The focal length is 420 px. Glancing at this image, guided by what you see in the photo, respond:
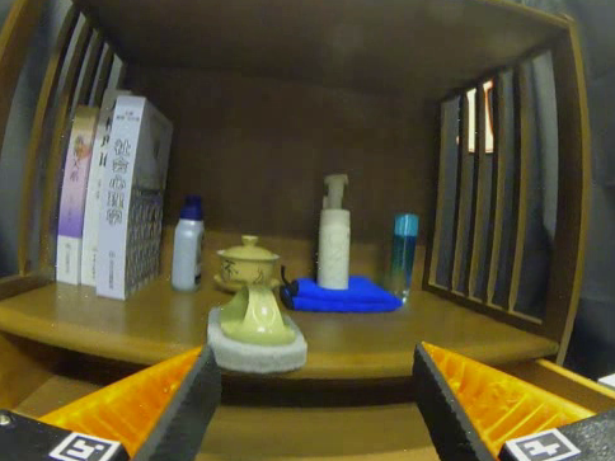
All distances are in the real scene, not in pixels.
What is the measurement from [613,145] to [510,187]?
0.751 metres

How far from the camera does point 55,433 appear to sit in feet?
0.239

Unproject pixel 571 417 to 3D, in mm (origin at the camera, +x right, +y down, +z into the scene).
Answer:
(68, 60, 84)

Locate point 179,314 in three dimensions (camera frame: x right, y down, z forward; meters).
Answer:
(-0.127, 0.100, 0.400)

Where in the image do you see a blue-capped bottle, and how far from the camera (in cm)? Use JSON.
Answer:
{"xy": [188, 245], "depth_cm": 48.3}

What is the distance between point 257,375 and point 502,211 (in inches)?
13.77

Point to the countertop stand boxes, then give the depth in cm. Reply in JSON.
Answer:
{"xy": [120, 197], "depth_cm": 39.9}

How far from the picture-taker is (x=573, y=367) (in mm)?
971

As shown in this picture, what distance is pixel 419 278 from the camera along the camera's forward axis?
0.657m

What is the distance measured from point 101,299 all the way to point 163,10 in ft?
1.218

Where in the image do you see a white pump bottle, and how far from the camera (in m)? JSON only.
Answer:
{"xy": [334, 234], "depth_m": 0.556}

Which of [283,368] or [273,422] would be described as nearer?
[283,368]

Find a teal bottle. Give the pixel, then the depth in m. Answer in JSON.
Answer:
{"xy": [404, 254], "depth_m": 0.564}

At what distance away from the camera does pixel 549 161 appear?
1048 mm

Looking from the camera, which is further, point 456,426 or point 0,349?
point 0,349

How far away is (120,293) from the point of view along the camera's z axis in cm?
40.6

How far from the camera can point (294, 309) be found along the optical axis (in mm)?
469

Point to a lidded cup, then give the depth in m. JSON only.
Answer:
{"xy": [249, 260], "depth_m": 0.504}

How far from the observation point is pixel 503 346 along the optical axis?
350 mm

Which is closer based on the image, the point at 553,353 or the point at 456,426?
the point at 456,426

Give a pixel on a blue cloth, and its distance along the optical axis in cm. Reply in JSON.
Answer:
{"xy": [343, 295], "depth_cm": 48.6}

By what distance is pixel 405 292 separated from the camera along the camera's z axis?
0.571 m

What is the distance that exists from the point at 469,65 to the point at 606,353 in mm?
959
